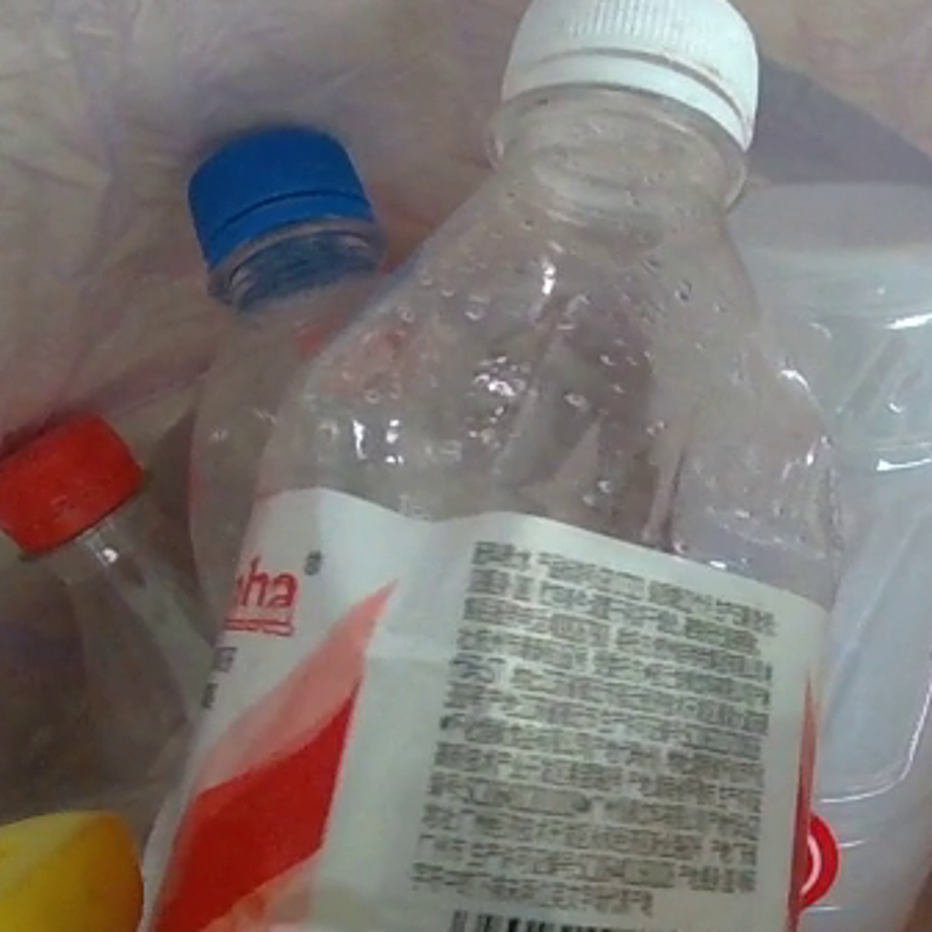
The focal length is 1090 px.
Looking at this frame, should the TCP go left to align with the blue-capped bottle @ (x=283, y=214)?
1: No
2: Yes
2: Yes
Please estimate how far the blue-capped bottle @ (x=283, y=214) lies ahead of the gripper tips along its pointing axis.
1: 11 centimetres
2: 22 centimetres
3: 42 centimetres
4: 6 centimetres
1: 11 centimetres
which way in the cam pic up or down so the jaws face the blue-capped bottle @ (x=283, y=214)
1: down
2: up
2: up
